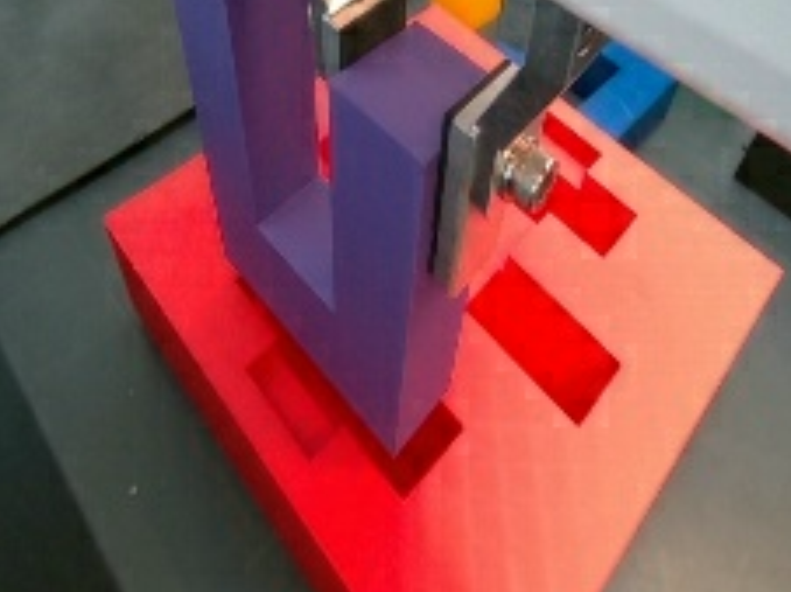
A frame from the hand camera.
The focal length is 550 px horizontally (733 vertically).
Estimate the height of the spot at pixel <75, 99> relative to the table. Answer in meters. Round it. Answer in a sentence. Its height is 0.03 m.
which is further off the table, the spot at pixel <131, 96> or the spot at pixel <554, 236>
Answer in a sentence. The spot at pixel <554, 236> is higher.
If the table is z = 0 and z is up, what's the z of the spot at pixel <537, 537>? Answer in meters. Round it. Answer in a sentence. It's 0.05 m up.
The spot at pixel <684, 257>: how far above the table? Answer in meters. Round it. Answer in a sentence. Its height is 0.05 m.
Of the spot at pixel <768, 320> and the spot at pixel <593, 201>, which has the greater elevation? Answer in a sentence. The spot at pixel <593, 201> is higher.
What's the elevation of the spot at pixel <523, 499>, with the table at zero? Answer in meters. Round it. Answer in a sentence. Its height is 0.05 m.
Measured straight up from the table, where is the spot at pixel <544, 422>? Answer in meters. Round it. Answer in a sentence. It's 0.05 m up.
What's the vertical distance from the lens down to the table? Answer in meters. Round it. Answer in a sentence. The camera is at 0.24 m.
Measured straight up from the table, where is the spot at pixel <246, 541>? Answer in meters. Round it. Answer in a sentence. Its height is 0.00 m.
